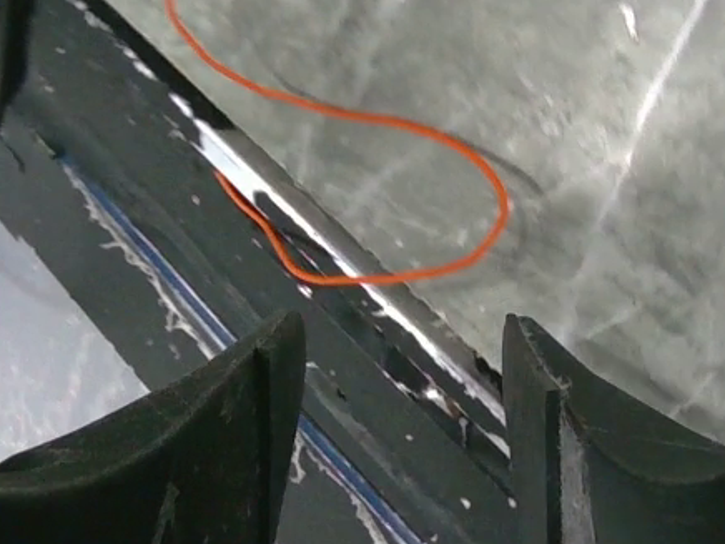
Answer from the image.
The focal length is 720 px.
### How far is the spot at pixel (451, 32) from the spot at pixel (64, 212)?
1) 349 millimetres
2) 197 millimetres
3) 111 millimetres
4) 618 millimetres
2)

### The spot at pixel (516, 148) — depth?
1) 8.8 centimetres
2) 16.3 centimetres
2)

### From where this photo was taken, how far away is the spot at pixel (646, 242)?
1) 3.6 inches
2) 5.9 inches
2)

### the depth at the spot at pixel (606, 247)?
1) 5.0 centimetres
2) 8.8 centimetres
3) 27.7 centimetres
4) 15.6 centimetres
4)

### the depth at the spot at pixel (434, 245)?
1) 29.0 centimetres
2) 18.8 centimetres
2)

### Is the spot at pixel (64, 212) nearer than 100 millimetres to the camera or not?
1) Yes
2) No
2)

